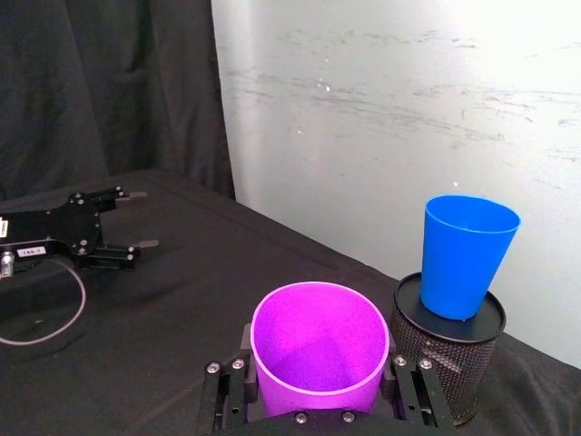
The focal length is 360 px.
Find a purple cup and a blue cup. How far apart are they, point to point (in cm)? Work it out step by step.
Purple cup: at (320, 336), depth ≈ 16.4 cm
Blue cup: at (468, 231), depth ≈ 23.2 cm
Offset across the image ≈ 11.3 cm
Depth offset = 23.2 - 16.4 = 6.8 cm
Distance = √(offset across the image² + depth offset²) = √(11.3² + 6.8²) = 13.2 cm
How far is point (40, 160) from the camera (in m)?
0.732
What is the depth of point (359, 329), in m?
0.154
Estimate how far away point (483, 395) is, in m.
0.320
